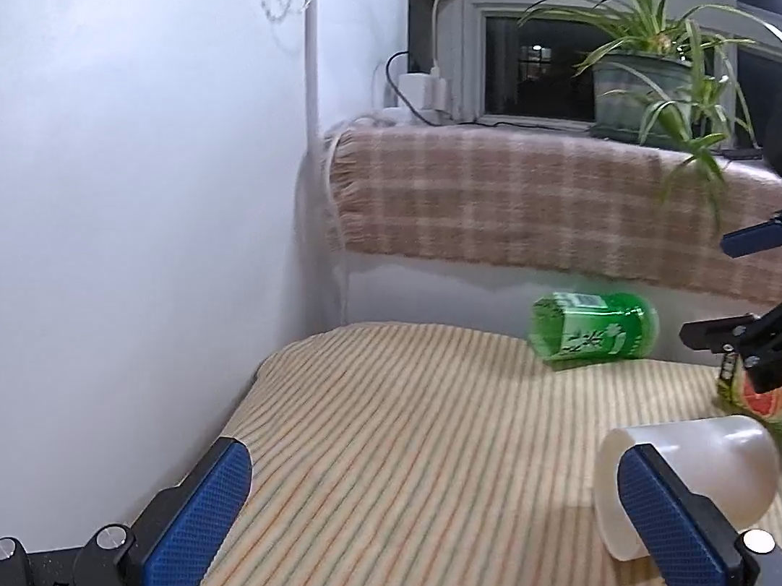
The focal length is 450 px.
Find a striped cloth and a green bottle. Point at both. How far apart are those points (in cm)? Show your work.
Striped cloth: pixel (413, 453), depth ≈ 28.9 cm
Green bottle: pixel (595, 327), depth ≈ 37.3 cm
Difference in the image plane ≈ 17.7 cm
Depth difference = 37.3 - 28.9 = 8.4 cm
Distance = √(difference in the image plane² + depth difference²) = √(17.7² + 8.4²) = 19.6 cm
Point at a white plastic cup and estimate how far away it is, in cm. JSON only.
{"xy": [711, 474], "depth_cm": 17.7}
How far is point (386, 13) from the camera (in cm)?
54.9
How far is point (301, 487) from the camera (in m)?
0.256
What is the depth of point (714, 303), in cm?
40.0
